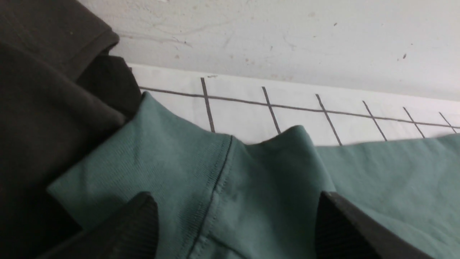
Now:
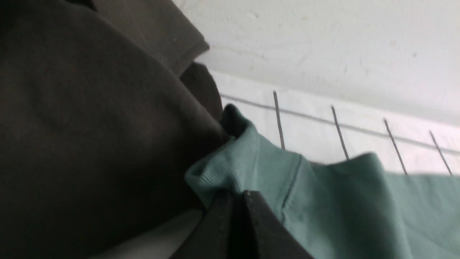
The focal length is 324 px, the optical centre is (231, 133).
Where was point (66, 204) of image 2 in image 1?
out of view
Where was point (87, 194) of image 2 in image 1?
out of view
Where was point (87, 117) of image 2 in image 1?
out of view
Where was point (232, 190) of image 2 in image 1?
moved
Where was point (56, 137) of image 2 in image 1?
out of view
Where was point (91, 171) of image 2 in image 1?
out of view
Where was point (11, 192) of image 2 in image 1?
out of view
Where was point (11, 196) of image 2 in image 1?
out of view
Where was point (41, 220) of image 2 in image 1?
out of view
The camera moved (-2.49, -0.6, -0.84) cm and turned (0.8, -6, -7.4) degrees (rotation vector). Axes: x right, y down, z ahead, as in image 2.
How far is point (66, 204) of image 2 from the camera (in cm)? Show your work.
Match in image 1: out of view, so can't triangulate
Depth ≈ 10.5 cm
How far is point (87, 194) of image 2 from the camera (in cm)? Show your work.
Match in image 1: out of view, so can't triangulate
Depth ≈ 10.7 cm
